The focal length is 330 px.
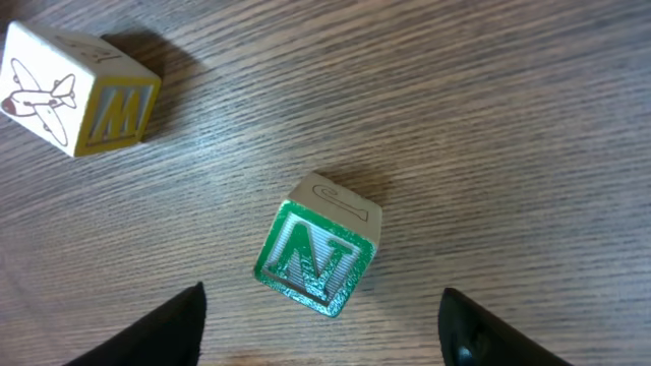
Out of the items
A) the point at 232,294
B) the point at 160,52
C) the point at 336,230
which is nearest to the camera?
the point at 336,230

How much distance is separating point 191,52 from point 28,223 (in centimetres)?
12.5

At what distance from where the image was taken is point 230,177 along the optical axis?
0.424 ft

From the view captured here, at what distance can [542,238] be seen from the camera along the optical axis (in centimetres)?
11.1

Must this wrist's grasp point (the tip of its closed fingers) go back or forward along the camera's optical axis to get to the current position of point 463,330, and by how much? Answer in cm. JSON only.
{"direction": "back", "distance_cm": 1.7}

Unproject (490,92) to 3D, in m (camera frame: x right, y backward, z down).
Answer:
(0.053, -0.103, -0.028)

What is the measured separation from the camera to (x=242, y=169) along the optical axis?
0.127 metres

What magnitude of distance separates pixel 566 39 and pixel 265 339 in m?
0.157

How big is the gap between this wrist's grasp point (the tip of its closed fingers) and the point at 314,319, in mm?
51

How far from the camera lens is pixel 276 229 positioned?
97mm

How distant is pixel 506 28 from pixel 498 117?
0.085ft

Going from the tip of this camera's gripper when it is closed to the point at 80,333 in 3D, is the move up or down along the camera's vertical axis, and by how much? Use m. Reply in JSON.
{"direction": "down", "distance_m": 0.046}

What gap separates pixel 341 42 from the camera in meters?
0.108

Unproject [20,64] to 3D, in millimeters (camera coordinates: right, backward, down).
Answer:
(-92, -100, -36)

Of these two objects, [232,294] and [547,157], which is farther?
[232,294]

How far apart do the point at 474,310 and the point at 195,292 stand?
0.071m

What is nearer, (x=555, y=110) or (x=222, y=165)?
(x=555, y=110)

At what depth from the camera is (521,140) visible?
0.343 feet

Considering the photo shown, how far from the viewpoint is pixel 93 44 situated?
11.4 centimetres

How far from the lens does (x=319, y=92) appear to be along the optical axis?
11.4cm

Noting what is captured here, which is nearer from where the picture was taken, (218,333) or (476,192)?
(476,192)

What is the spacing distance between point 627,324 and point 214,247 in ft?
0.509

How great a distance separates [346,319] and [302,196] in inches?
2.61

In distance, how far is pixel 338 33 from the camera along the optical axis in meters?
0.107

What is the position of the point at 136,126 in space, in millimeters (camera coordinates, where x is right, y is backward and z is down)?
(-71, -125, -21)

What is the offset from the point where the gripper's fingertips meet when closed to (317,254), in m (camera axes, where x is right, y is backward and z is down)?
(-0.001, -0.001, -0.014)

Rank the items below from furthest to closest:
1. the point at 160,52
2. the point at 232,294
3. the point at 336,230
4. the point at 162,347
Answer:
the point at 232,294 > the point at 160,52 > the point at 336,230 > the point at 162,347
